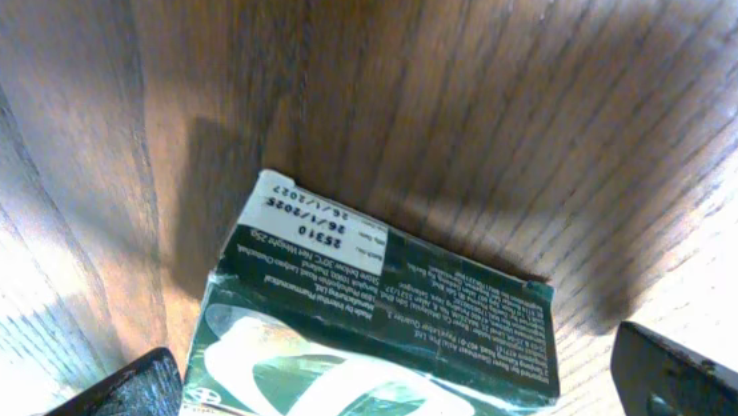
depth from camera for pixel 333,28
Give it in cm. approx. 5.7 cm
Give me the depth of pixel 428,399. Give it in cm. approx. 7.4 cm
what is distance of pixel 85,156 to the camera
Give it in cm. approx. 8.5 cm
Estimate the true distance between pixel 243,380 and pixel 85,156. Give it in cm. approx. 5.3 cm
I'd like to know the distance between pixel 333,28 and pixel 434,276. Give it in cm. approx. 4.6 cm
Work out how far pixel 1,22 is from the camera's viewpoint. Give it in cm. approx. 6.6 cm
Please tell me the depth of pixel 481,411 as seen from the camera. Give it in cm. approx. 7.5 cm
